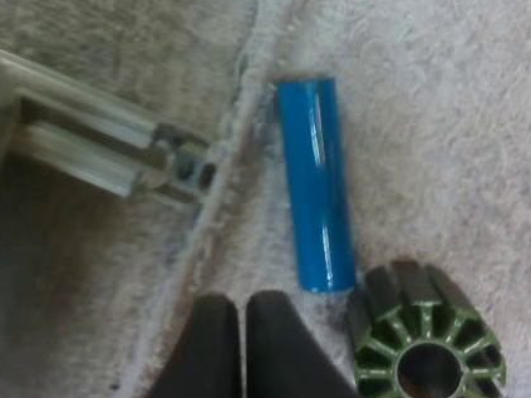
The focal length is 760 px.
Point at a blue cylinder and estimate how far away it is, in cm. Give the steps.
Location: (315, 182)
Edges: (304, 80), (326, 293)
Span in the image = sqrt((326 - 304)^2 + (293 - 80)^2) = 214 px
True span ≈ 6.5 cm
Distance = focal length * true span / span in the image = 760 * 6.5 / 214 = 23.1 cm
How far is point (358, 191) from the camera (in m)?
0.244
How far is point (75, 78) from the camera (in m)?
0.250
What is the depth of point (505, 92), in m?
0.237
